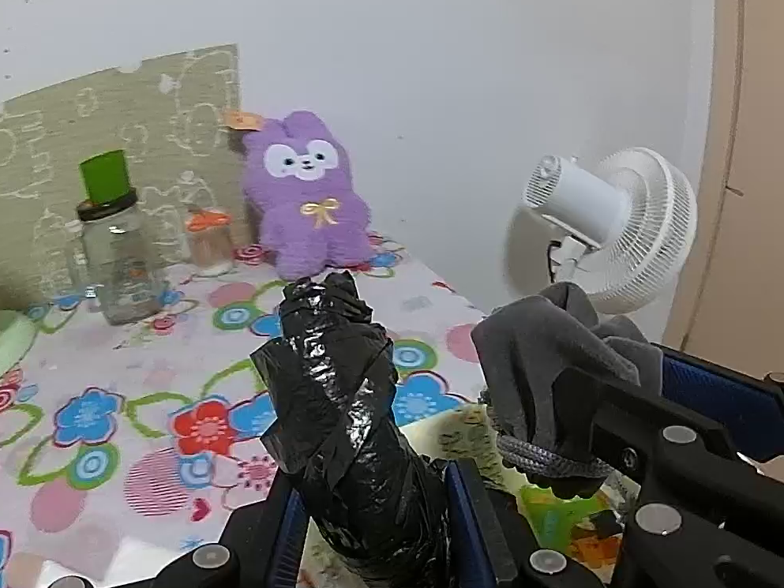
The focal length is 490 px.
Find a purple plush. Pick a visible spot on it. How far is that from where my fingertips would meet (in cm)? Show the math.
Where the fingertips would meet: at (373, 468), depth ≈ 13.1 cm
Purple plush: at (297, 176), depth ≈ 54.0 cm
Forward = object depth - fingertip depth = 54.0 - 13.1 = 40.9 cm
Right of the fingertips ≈ -9.0 cm
Down from the fingertips ≈ -22.7 cm
Straight-line distance = sqrt(forward^2 + right^2 + down^2) = sqrt(40.9^2 + (-9.0)^2 + (-22.7)^2) = 47.6 cm
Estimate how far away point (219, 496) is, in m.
0.31
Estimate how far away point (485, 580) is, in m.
0.07
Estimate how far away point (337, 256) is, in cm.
56.5
